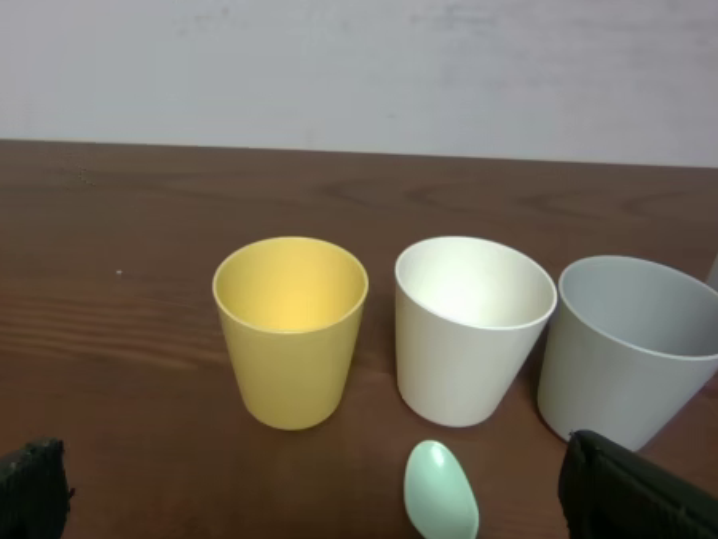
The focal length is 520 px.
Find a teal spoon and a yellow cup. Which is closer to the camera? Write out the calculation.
Teal spoon: pixel (439, 499), depth ≈ 23.9 cm
Yellow cup: pixel (291, 279), depth ≈ 29.3 cm
Comparison: 23.9 < 29.3
Closer: teal spoon
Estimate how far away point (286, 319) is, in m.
0.31
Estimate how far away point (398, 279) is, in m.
0.25
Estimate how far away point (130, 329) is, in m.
0.35
